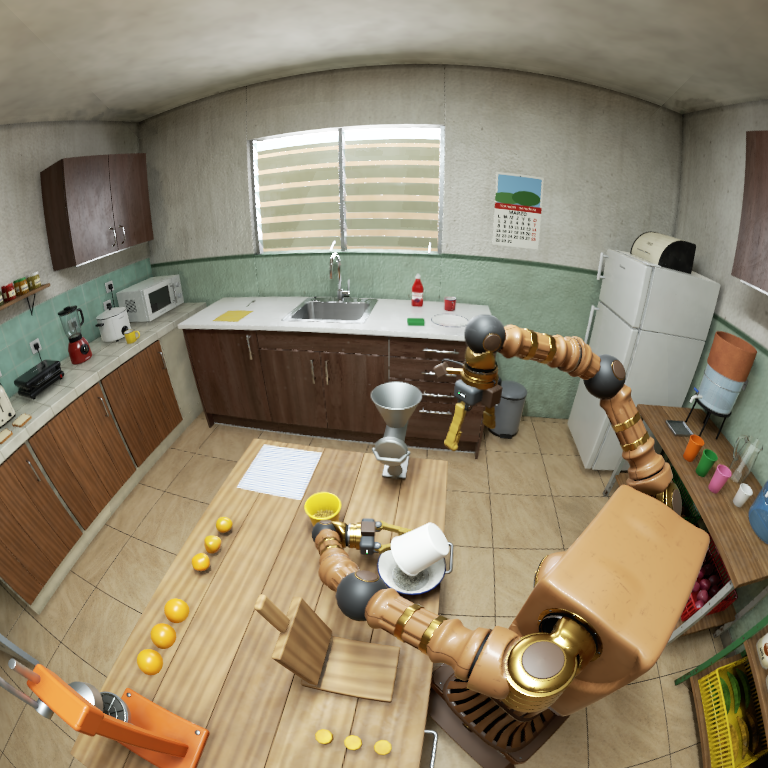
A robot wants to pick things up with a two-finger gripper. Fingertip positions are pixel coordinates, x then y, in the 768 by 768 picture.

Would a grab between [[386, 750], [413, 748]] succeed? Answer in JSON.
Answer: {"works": false, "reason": "finger_hits_object"}

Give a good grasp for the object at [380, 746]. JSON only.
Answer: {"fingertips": [[369, 749], [396, 746]]}

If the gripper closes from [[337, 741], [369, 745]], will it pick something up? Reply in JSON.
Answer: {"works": true}

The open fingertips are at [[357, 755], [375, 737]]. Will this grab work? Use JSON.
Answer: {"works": false, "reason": "slips"}

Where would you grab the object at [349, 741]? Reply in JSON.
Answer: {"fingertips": [[344, 752], [361, 734]]}

